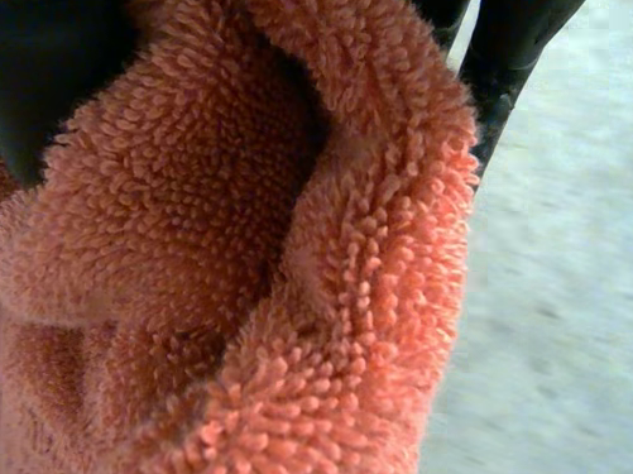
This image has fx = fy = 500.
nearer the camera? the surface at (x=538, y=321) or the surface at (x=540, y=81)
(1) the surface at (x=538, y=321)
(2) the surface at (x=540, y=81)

(1)

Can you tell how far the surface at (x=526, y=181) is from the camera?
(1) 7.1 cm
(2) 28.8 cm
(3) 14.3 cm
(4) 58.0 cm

(4)

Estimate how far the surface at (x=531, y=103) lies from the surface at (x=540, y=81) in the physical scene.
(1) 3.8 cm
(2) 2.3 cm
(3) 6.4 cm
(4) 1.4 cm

(1)

